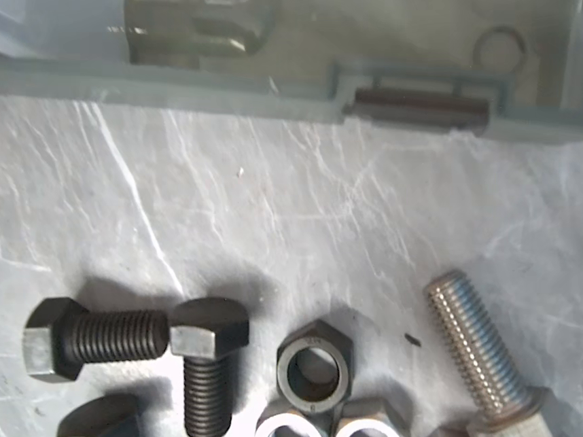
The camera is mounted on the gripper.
> Which side of the black bolt at x=207, y=321, left or right in the image, would need padding to protect it from a sideways knock against the silver screw at x=501, y=395?
Right.
> Rotate the picture so its left edge becomes the top. Is the black nut at x=325, y=367 now above or below the silver screw at x=501, y=395?
Above.
> To start with the rightmost of the two items in the image, which should the arm pick up, the black bolt at x=207, y=321 or the black nut at x=325, y=367?
The black nut.
